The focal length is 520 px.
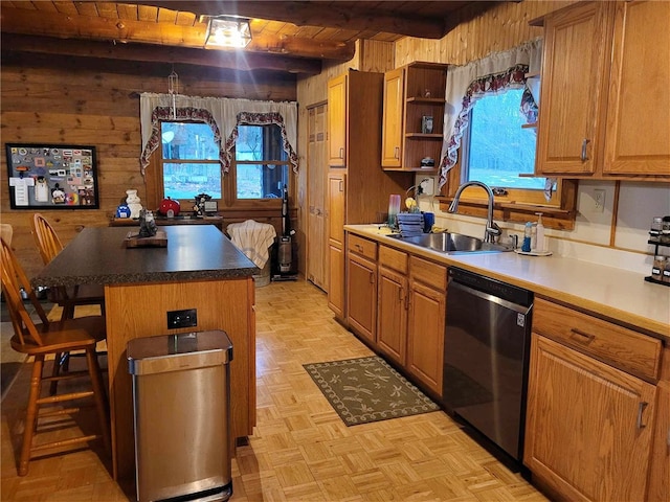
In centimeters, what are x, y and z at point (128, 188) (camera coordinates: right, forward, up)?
(-226, 571, 68)

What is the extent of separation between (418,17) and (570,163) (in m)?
1.98

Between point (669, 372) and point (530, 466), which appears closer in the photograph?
point (669, 372)

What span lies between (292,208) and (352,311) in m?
2.61

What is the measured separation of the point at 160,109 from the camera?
18.5 feet

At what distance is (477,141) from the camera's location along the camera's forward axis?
360 cm

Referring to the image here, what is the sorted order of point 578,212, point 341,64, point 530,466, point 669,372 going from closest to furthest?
point 669,372, point 530,466, point 578,212, point 341,64

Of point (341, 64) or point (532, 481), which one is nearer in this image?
point (532, 481)

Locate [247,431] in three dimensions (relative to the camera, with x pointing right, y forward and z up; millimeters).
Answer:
(-422, 2525, -871)

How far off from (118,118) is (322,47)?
2398mm

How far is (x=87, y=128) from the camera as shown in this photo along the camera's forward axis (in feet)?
18.0

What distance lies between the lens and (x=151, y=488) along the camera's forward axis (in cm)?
203

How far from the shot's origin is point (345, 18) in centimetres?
373

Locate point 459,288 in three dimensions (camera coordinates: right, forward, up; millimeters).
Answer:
(630, 2660, -189)

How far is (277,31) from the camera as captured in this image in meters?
4.57

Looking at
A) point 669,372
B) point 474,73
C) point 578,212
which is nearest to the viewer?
point 669,372

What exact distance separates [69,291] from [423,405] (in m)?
2.14

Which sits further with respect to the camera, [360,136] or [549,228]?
[360,136]

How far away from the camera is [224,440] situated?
211cm

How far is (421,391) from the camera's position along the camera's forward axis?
3.19 m

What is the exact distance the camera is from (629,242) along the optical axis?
7.93 ft

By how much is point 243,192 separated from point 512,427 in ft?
15.1

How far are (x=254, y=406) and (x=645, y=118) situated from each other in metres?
2.06
